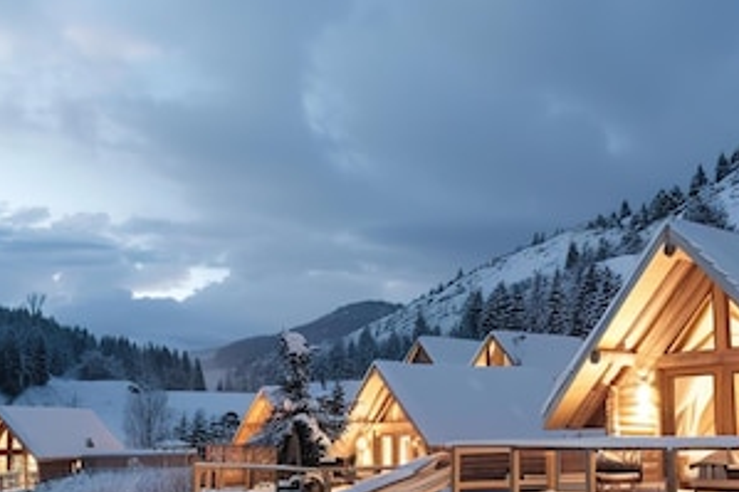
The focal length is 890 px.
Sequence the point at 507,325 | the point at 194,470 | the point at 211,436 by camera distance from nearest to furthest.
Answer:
1. the point at 194,470
2. the point at 211,436
3. the point at 507,325

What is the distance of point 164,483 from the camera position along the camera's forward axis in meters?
29.6

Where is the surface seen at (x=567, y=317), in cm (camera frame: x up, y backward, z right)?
(-487, -5904, 1328)

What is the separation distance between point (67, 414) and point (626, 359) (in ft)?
128

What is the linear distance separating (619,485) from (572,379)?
211cm

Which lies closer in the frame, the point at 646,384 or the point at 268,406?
the point at 646,384

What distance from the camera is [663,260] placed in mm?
14995

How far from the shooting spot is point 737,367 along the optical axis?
15224 mm

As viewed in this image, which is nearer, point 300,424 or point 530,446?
point 530,446

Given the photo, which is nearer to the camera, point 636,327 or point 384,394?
point 636,327

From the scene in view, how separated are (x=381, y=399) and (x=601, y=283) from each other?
117 ft

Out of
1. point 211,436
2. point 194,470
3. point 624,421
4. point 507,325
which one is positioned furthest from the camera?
point 507,325

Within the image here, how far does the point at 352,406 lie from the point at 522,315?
3732 cm

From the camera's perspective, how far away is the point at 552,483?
16.2 m

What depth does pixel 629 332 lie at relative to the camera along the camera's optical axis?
16078 mm

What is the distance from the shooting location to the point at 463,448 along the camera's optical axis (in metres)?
15.2

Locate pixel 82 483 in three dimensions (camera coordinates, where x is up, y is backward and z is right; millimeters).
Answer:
(-8425, -30960, -10155)

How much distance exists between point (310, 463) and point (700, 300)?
1621 centimetres

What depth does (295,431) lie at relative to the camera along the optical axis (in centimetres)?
2867

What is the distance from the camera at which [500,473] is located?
26.7 m

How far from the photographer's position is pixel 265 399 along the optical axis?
36689 millimetres

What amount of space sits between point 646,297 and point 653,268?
768 millimetres

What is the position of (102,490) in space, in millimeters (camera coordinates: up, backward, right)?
(-7955, -28317, -8660)
